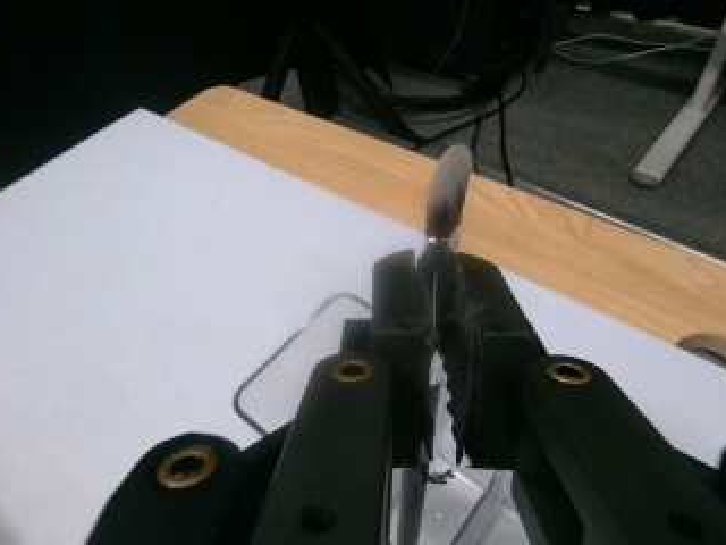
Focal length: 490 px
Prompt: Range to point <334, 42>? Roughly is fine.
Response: 5 feet.

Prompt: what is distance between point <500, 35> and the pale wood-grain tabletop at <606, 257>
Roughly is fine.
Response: 4 feet.

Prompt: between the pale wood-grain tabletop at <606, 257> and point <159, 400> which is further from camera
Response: The pale wood-grain tabletop at <606, 257>.

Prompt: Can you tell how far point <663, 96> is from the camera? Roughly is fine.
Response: 5 feet.

